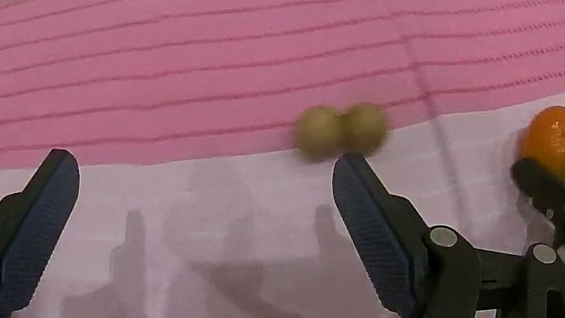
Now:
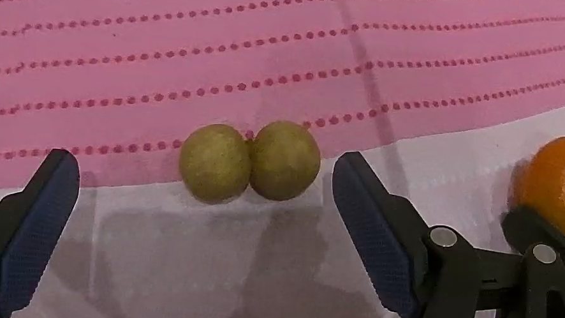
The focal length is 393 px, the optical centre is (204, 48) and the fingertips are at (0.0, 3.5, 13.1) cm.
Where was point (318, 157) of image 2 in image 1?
[386, 126]
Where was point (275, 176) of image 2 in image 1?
[361, 138]
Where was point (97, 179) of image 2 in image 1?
[231, 152]
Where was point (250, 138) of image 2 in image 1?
[341, 114]
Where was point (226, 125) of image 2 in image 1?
[324, 106]
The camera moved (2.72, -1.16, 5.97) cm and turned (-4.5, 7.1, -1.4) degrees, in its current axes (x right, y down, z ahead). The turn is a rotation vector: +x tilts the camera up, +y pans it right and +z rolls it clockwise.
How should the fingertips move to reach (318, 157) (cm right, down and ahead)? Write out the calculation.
In image 1: (386, 126)
Lens distortion: large, but it has little effect on this depth
Corrected for the turn = (386, 126) rotated by (4.5, -7.1, 1.4) degrees = (327, 95)
Shift in y = 95 − 157 = -62 px
Pixels from centre = 95 − 48 = 47 px
Depth = (focal length × move down − pixels from centre × move ahead) ÷ shift = (393 × (-1.16) − 47 × 5.97) ÷ (-62) = (-455.88 − 280.59) ÷ (-62) = -736.47 ÷ (-62) = 11.9 cm
Right of the camera ≈ 3.7 cm
Down from the camera ≈ 3.5 cm
From the fingertips = (right, down, depth) − fingertips = (3.7, 3.5, 11.9) − (0.0, 3.5, 13.1) = (3.7, 0.0, -1.2) cm
If I closed now, would that point be between the fingertips? maybe
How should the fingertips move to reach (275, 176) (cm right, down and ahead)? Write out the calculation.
In image 1: (361, 138)
Lens distortion: large, but it has little effect on this depth
Corrected for the turn = (361, 138) rotated by (4.5, -7.1, 1.4) degrees = (303, 106)
Shift in y = 106 − 176 = -70 px
Pixels from centre = 106 − 48 = 58 px
Depth = (focal length × move down − pixels from centre × move ahead) ÷ shift = (393 × (-1.16) − 58 × 5.97) ÷ (-70) = (-455.88 − 346.26) ÷ (-70) = -802.14 ÷ (-70) = 11.5 cm
Right of the camera ≈ 2.2 cm
Down from the camera ≈ 3.9 cm
From the fingertips = (right, down, depth) − fingertips = (2.2, 3.9, 11.5) − (0.0, 3.5, 13.1) = (2.2, 0.4, -1.6) cm
If I closed now, would that point be between the fingertips? maybe
